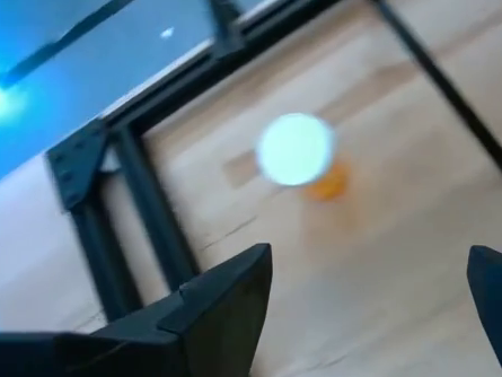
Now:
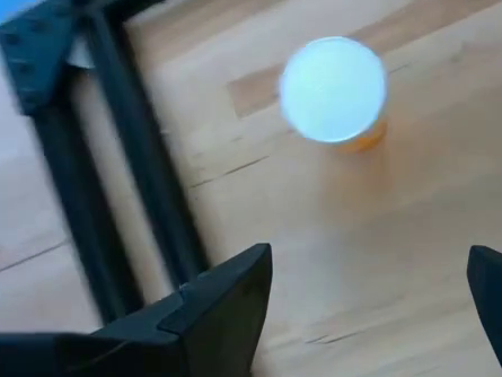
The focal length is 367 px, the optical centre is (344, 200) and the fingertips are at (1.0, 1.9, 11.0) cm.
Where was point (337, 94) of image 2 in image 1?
[300, 150]
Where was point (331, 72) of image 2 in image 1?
[294, 136]
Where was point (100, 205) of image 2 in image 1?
[126, 277]
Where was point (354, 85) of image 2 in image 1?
[311, 141]
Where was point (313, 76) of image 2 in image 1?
[281, 139]
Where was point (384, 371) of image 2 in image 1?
out of view
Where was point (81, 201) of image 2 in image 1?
[111, 274]
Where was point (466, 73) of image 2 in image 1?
[400, 128]
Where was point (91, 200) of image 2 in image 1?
[119, 272]
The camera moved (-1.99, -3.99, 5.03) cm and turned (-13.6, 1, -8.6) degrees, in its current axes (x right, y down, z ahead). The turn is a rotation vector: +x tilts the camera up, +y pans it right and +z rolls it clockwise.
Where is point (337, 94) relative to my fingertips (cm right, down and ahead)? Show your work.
In image 1: (300, 150)
Lens distortion: small
Without the rotation = (300, 150) rotated by (13.6, -1, 8.6) degrees = (306, 49)
Parallax in y = 49 - 94 = -45 px
Pixels from centre = 49 - 200 = -151 px
Depth = (focal length · move down - pixels from centre · move ahead) / parallax = (367 · (-3.99) - (-151) · 5.03) / (-45) = (-1464.33 - (-759.53)) / (-45) = -704.8 / (-45) = 15.7 cm
Right of the camera = (x - centre x) · depth / focal length = (337 - 344) · 15.7 / 367 = -0.3 cm
Down from the camera = (y - centre y) · depth / focal length = (94 - 200) · 15.7 / 367 = -4.5 cm
From the fingertips = (right, down, depth) - fingertips = (-0.3, -4.5, 15.7) - (1.0, 1.9, 11.0) = (-1.3, -6.4, 4.7) cm
If I closed now, would that point be between the fingertips? no
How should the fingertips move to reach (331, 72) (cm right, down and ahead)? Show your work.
In image 1: (294, 136)
Lens distortion: small
Without the rotation = (294, 136) rotated by (13.6, -1, 8.6) degrees = (301, 32)
Parallax in y = 32 - 72 = -40 px
Pixels from centre = 32 - 200 = -168 px
Depth = (focal length · move down - pixels from centre · move ahead) / parallax = (367 · (-3.99) - (-168) · 5.03) / (-40) = (-1464.33 - (-845.04)) / (-40) = -619.29 / (-40) = 15.5 cm
Right of the camera = (x - centre x) · depth / focal length = (331 - 344) · 15.5 / 367 = -0.5 cm
Down from the camera = (y - centre y) · depth / focal length = (72 - 200) · 15.5 / 367 = -5.4 cm
From the fingertips = (right, down, depth) - fingertips = (-0.5, -5.4, 15.5) - (1.0, 1.9, 11.0) = (-1.5, -7.3, 4.5) cm
If I closed now, would that point be between the fingertips? no
